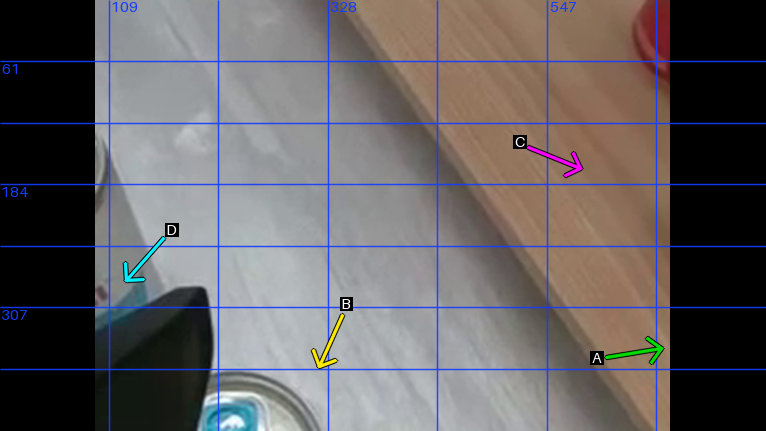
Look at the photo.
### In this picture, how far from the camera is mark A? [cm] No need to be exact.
33

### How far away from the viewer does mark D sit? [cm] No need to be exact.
28

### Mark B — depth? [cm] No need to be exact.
35

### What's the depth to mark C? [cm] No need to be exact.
36

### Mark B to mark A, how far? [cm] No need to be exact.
16

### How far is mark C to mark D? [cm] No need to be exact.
21

